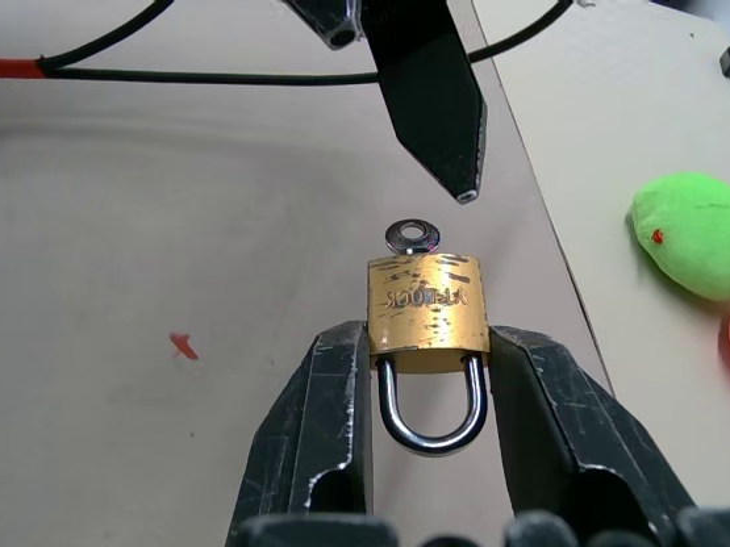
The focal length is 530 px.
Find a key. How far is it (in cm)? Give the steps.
Position in the image: (409, 237)
Endpoints: (386, 236), (439, 236)
Apparent size = 439 − 386 = 53 px
Actual size ≈ 1.2 cm
Depth = focal length × actual size / apparent size = 530 × 1.2 / 53 = 12.0 cm
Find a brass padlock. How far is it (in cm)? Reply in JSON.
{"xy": [425, 307], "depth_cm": 10.0}
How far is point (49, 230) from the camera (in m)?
0.23
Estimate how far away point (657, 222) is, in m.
0.33
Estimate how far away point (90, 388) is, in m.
0.20
